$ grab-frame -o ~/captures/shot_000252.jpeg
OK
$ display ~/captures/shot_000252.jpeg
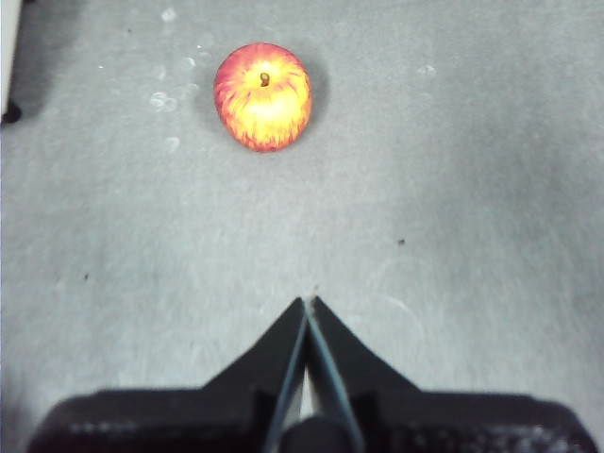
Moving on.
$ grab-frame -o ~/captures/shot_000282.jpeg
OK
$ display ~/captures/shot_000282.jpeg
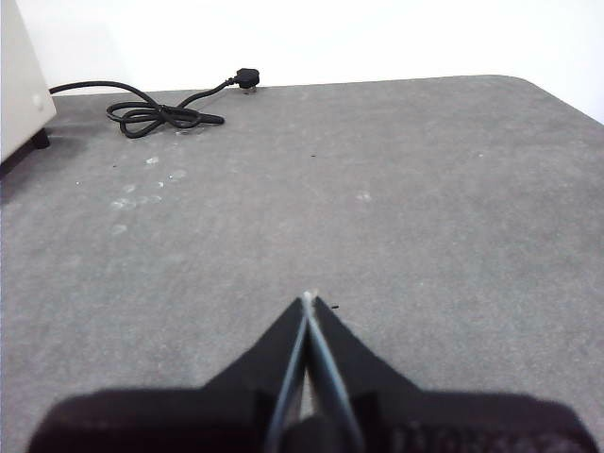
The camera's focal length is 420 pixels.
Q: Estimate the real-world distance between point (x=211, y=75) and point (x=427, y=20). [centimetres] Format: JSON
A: {"answer_cm": 36.0}
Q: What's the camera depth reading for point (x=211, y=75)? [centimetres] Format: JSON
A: {"answer_cm": 70.8}
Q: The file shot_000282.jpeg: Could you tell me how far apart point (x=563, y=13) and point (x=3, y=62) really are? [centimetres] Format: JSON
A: {"answer_cm": 78.1}
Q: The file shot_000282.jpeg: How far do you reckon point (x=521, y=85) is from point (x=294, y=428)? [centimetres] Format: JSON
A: {"answer_cm": 74.0}
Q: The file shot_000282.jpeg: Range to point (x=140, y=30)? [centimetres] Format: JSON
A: {"answer_cm": 66.0}
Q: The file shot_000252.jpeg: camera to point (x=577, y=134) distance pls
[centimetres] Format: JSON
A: {"answer_cm": 33.0}
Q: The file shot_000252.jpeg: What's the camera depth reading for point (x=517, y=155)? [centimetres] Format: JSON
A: {"answer_cm": 33.1}
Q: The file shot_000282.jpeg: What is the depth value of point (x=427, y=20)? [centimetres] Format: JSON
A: {"answer_cm": 67.9}
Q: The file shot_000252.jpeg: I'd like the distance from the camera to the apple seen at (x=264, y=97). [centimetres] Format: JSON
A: {"answer_cm": 30.8}
